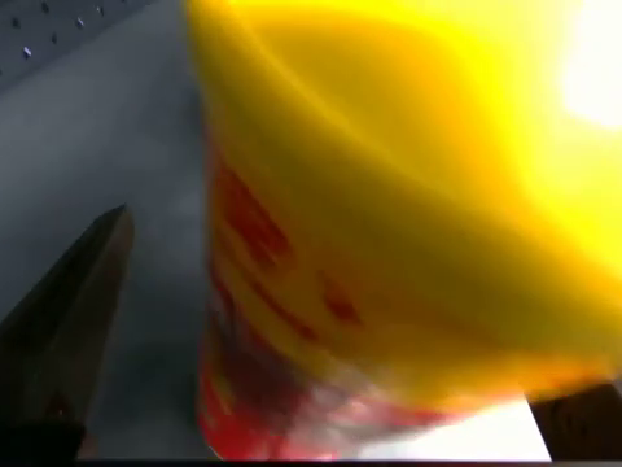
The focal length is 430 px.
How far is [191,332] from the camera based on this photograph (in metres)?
0.221

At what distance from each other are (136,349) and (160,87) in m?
0.203

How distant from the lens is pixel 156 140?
28.7cm

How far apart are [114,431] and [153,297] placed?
0.068 metres

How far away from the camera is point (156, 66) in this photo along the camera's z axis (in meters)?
0.329

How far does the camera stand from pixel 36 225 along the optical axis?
23.5 cm

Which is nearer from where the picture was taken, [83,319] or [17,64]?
[83,319]

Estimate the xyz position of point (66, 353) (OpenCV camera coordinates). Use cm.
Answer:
(-5.0, 2.4, 8.2)

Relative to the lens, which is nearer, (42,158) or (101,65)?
(42,158)

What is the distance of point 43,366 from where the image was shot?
0.072m

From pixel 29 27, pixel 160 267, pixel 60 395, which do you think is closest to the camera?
pixel 60 395

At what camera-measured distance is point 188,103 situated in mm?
313

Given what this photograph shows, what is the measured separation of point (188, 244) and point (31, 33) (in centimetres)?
19.4

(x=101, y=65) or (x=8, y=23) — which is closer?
(x=8, y=23)

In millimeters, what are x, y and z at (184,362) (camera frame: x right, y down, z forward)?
(-65, 66, 212)

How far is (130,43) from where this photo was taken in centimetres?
33.9

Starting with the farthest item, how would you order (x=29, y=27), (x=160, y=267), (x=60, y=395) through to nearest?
(x=29, y=27) → (x=160, y=267) → (x=60, y=395)

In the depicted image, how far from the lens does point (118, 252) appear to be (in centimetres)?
10.9

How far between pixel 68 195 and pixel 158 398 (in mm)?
138

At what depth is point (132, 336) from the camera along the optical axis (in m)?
0.213

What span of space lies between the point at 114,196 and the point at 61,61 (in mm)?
140

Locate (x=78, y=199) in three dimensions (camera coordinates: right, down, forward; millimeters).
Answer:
(-144, -21, 250)

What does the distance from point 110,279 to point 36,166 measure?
0.203 m
